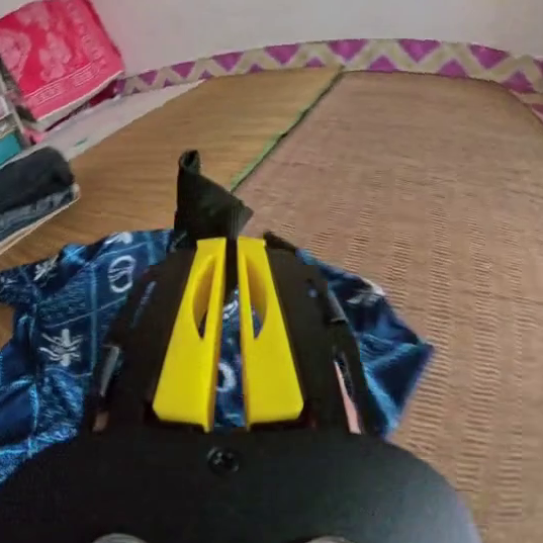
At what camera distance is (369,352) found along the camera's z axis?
1.097ft

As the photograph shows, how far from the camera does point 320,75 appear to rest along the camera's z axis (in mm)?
1387

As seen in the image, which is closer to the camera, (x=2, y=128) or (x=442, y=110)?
(x=442, y=110)

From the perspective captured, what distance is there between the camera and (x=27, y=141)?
1.767 m

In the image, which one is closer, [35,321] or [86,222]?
[35,321]

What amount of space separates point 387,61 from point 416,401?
1859 millimetres

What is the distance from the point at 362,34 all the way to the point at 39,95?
2544mm

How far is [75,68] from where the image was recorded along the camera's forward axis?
170.7 centimetres

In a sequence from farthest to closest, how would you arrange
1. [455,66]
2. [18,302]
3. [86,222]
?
1. [455,66]
2. [86,222]
3. [18,302]

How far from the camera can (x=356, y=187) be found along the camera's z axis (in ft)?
1.934

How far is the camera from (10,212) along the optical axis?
2.006ft

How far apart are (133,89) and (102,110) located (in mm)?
493

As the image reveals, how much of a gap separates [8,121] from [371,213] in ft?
9.947

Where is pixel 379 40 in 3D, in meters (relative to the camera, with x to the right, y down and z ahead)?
(0.707, -1.345, 1.301)

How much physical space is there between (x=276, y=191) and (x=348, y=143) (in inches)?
12.20

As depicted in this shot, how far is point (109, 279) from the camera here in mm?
448

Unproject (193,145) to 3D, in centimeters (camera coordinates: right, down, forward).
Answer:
(-26.3, -43.6, 89.1)

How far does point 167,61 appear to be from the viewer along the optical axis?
1874 mm

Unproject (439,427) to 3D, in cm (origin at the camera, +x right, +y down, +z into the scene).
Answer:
(19.1, 17.5, 26.8)

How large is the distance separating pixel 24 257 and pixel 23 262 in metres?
0.024

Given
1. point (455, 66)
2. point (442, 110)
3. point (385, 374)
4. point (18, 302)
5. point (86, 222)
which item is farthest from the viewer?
point (455, 66)

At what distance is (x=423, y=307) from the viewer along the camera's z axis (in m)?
0.373

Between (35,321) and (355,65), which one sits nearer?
(35,321)
